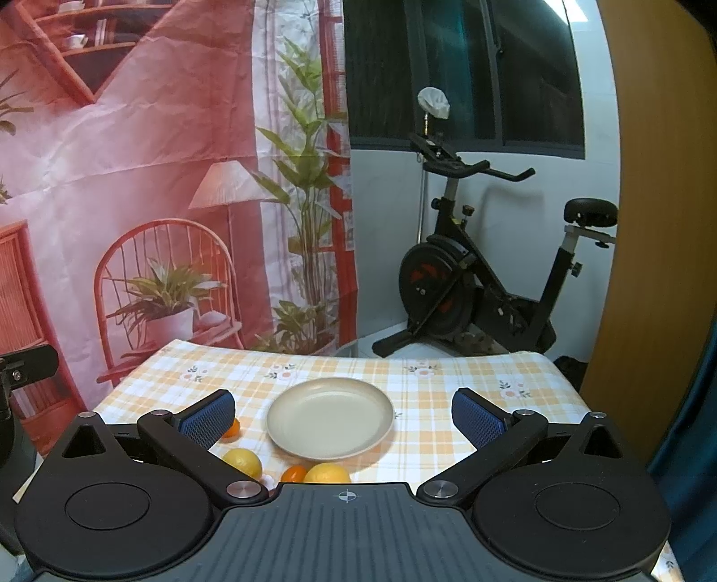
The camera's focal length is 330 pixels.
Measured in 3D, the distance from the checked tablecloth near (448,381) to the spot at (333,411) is 22.2 cm.
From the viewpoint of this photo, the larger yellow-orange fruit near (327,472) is 34.6 cm away.
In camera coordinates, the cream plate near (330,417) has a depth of 51.3 cm.
